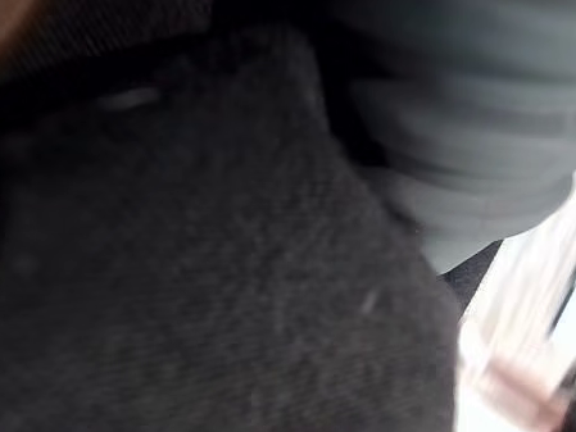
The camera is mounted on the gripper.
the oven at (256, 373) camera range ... not in this picture
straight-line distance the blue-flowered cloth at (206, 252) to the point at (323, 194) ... blue-flowered cloth not visible
